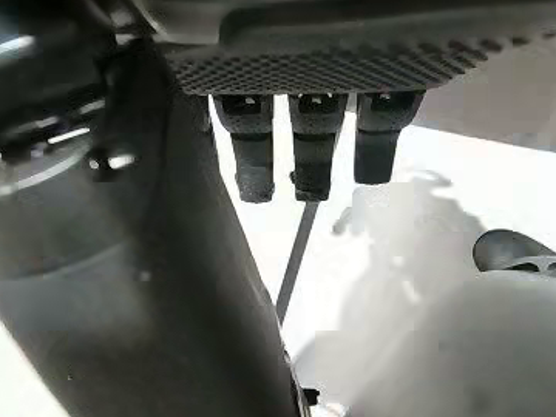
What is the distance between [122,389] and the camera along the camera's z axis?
63mm

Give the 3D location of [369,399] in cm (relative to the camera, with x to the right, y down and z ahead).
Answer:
(1.8, 3.6, 8.6)

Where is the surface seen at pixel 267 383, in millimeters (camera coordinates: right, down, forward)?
(-2, 29, 74)

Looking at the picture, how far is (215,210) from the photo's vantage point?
0.064 m

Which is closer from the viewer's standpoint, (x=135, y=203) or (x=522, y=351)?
(x=135, y=203)

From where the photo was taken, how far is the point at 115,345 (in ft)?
0.195

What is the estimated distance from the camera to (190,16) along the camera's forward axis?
6.6cm

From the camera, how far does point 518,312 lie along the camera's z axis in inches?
3.70

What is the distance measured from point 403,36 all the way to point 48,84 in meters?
0.048

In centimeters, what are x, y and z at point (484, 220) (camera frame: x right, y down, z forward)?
(23.9, 1.5, 55.2)

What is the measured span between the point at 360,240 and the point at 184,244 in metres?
0.564

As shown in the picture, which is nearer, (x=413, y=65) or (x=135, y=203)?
(x=135, y=203)

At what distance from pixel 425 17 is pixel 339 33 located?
1.1 centimetres

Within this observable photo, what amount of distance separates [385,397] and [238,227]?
43 millimetres

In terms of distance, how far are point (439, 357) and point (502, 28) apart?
0.184 feet

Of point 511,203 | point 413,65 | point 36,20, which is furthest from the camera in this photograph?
point 511,203

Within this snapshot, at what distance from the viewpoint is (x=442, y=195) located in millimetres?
570

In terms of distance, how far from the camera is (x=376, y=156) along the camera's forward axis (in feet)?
0.541

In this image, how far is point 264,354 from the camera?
7.3cm

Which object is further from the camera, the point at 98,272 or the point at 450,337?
the point at 450,337

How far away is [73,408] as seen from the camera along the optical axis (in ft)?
0.218

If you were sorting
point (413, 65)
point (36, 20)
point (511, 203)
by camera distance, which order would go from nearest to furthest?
point (36, 20) → point (413, 65) → point (511, 203)

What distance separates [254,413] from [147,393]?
18 millimetres
